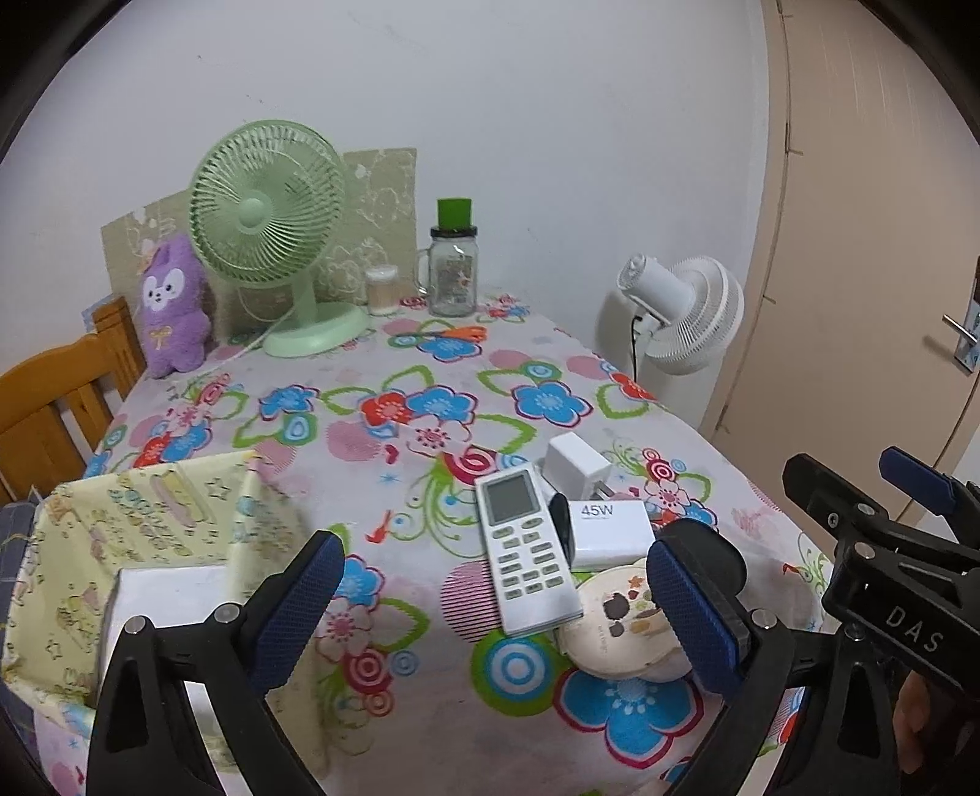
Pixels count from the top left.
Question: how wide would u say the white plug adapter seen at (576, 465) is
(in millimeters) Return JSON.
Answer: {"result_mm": 48}

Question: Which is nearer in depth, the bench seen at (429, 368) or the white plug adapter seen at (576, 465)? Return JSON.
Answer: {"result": "white plug adapter"}

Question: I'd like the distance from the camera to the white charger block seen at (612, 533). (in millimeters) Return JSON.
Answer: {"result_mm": 224}

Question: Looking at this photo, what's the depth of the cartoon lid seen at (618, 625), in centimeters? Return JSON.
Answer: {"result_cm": 17.4}

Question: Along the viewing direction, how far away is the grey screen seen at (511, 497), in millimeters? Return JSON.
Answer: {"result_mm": 250}

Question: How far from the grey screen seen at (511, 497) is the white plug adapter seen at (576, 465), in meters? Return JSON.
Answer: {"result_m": 0.051}

